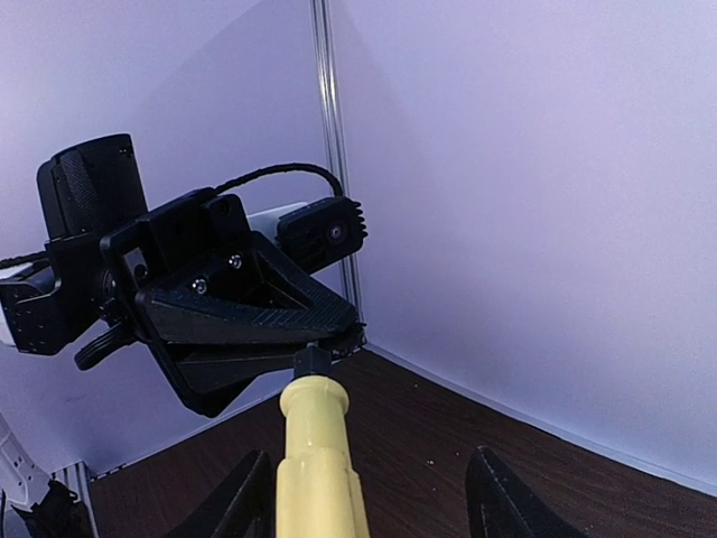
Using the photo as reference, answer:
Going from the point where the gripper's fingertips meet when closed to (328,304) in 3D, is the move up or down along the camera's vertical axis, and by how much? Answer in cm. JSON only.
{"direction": "up", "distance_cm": 4.1}

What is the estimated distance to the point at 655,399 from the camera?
1.442 feet

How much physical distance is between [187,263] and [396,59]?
0.629m

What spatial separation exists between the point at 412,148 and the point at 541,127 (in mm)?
256

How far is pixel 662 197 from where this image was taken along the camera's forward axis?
382 mm

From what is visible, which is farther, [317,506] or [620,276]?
[620,276]

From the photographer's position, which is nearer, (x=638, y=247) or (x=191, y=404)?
(x=191, y=404)

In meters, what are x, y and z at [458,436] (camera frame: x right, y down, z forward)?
(0.166, 0.296, 0.605)

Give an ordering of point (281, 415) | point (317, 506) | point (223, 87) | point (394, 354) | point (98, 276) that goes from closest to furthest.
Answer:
point (317, 506)
point (98, 276)
point (223, 87)
point (281, 415)
point (394, 354)

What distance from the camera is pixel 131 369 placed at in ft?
1.992

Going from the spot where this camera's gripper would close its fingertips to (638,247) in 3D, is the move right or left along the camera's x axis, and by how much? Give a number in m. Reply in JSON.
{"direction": "right", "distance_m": 0.374}

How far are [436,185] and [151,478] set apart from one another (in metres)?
0.742

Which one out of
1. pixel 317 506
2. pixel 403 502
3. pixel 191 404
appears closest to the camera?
pixel 317 506

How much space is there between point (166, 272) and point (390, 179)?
2.094 ft

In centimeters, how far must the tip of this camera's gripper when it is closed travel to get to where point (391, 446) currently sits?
57.4

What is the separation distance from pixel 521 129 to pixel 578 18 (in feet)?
0.630

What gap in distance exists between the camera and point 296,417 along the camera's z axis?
87mm

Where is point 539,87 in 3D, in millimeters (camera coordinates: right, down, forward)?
(252, -257, 465)

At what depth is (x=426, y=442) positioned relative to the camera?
1.988ft

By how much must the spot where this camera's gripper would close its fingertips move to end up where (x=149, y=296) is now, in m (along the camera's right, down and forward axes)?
(-0.085, -0.043, 0.040)

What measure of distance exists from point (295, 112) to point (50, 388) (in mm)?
728

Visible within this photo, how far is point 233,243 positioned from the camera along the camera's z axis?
166 millimetres

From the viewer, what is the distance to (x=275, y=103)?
707 millimetres

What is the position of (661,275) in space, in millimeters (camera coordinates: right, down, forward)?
(406, 12, 407)

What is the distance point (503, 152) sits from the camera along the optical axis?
54.6 centimetres

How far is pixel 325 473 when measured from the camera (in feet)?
0.231
